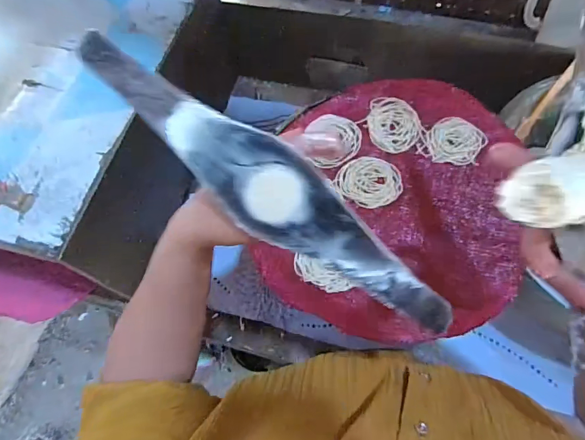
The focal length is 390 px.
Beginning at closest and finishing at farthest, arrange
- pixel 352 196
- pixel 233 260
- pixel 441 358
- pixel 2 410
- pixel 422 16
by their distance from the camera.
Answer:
pixel 352 196
pixel 441 358
pixel 233 260
pixel 422 16
pixel 2 410

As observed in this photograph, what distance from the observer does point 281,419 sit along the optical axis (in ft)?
0.999

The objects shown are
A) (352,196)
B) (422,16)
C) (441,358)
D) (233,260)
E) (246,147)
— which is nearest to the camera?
(246,147)

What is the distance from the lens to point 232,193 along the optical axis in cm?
26.4

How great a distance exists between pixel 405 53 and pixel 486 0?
167mm

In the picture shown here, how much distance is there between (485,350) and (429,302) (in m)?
0.393

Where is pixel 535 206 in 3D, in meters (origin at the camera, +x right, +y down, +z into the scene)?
(0.113, -0.006, 0.181)

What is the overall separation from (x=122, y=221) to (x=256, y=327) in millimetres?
270

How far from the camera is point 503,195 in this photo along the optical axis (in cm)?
18.5

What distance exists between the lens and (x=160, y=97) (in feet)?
0.828

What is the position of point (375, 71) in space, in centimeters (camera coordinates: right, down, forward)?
(17.6, -31.3, 82.3)

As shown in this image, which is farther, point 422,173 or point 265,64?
point 265,64

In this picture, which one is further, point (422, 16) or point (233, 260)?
point (422, 16)

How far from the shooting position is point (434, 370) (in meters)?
0.366

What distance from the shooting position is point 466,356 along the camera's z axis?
0.596 metres

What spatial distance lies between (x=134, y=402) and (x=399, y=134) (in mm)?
435

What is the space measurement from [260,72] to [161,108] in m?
0.612

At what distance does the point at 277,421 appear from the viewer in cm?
30.2

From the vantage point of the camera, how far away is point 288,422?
30.1 centimetres

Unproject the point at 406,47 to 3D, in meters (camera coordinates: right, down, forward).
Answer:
(0.228, -0.344, 0.782)

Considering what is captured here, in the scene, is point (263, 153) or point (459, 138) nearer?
point (263, 153)

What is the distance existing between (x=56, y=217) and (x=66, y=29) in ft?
1.119

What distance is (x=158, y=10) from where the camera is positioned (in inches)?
24.44
